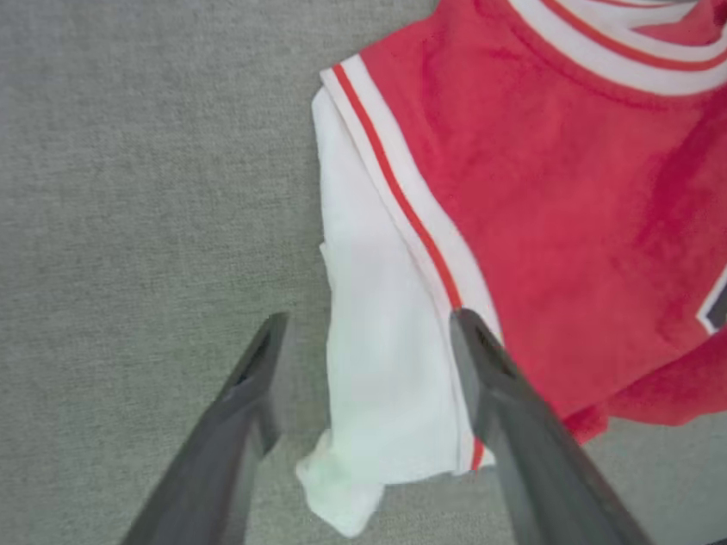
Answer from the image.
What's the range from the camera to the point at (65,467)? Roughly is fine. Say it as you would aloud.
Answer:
Sixteen centimetres
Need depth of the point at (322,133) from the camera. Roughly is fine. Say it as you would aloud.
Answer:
Fifteen centimetres
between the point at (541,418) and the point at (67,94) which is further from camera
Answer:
The point at (67,94)
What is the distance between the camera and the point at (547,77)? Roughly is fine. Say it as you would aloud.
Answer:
Fifteen centimetres
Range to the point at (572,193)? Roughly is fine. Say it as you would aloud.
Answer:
Fifteen centimetres
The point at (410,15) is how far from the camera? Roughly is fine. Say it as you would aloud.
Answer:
Fifteen centimetres
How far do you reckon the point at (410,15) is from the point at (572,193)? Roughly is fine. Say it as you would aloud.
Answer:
Nine centimetres
